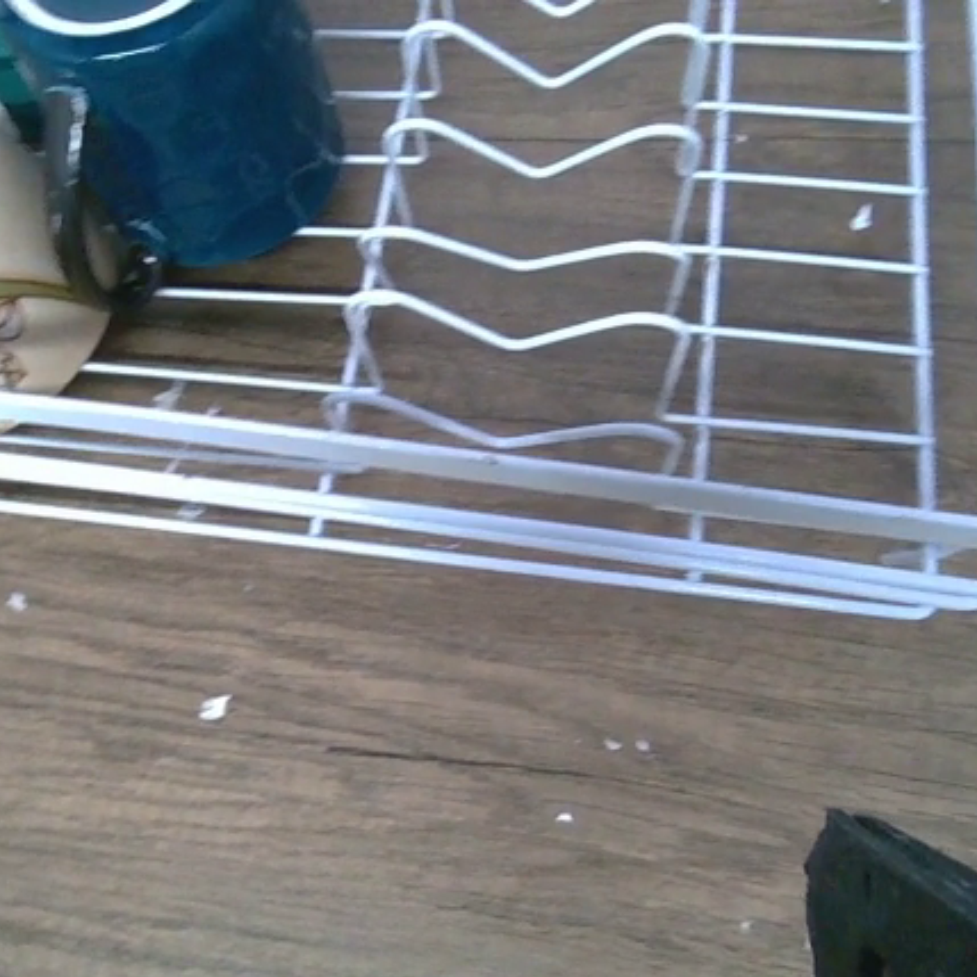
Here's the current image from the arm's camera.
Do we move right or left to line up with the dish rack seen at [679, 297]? right
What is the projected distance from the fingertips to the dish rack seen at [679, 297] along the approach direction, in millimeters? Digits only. 237
